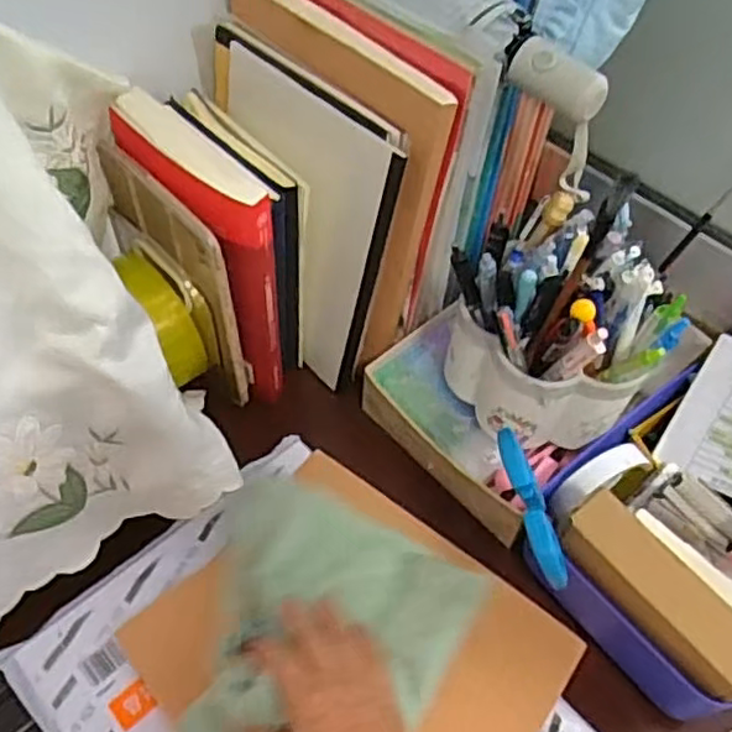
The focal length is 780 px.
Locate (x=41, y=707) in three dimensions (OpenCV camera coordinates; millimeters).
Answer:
(-216, 228, 521)

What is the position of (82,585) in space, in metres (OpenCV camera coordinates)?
(-0.209, 0.162, 0.575)

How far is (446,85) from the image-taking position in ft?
1.640

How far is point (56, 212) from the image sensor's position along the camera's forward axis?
47.6 centimetres

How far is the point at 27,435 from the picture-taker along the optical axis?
51.4 cm

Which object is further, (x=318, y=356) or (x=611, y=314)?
(x=318, y=356)

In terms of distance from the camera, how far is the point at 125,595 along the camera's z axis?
57.4 centimetres

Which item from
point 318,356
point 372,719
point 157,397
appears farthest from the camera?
point 318,356

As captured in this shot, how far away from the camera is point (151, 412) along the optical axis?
525 millimetres

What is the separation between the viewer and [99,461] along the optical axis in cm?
55.1

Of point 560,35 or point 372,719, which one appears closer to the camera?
point 372,719

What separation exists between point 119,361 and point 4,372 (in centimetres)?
7.0

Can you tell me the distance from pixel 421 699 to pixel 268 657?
0.333ft

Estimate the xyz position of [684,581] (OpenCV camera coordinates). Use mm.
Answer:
(199, 135, 489)

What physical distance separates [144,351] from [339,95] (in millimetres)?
224

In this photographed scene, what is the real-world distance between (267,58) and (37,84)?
0.163m

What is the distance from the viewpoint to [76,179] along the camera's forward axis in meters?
0.551

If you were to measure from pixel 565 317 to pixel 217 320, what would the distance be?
10.24 inches

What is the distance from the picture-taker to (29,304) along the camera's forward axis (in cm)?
49.3

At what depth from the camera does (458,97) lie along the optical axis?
500 millimetres

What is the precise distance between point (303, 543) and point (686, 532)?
0.863ft

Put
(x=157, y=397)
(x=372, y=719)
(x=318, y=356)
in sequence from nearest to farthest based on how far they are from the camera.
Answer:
(x=372, y=719) < (x=157, y=397) < (x=318, y=356)
